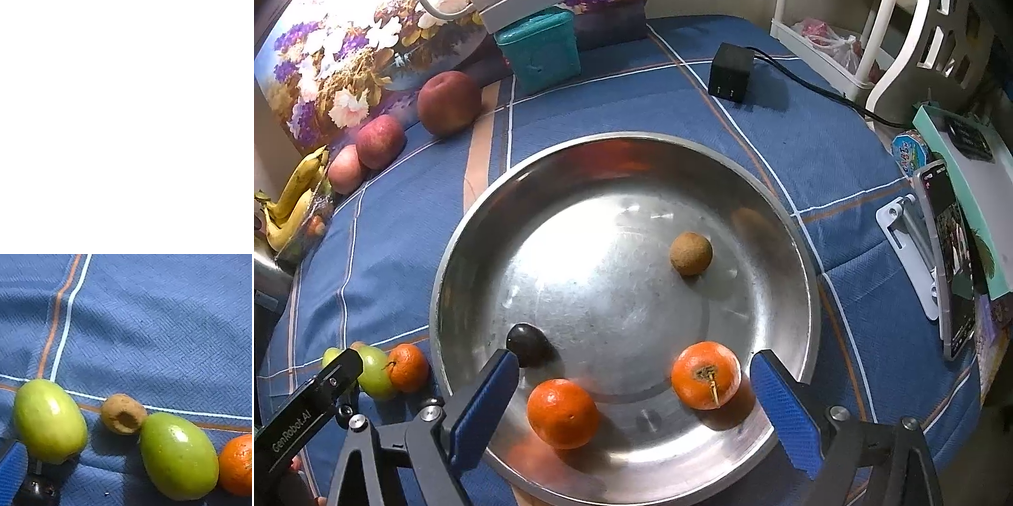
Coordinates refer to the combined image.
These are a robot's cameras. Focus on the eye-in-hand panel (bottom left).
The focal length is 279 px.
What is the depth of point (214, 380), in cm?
17.6
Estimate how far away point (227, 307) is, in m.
0.194
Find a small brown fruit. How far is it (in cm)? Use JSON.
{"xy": [123, 413], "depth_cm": 14.9}
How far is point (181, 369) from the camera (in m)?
0.179
